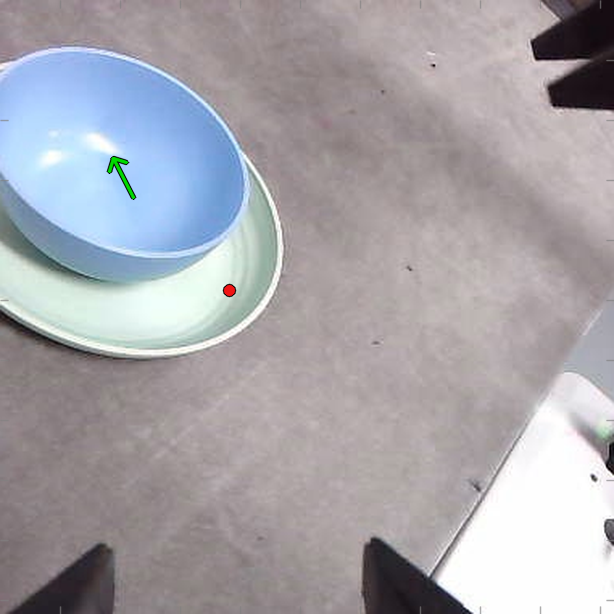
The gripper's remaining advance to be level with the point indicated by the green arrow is 0.355m.
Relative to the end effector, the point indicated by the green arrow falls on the left.
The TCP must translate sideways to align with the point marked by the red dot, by 0.008m to the left.
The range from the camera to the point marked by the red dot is 0.428m.
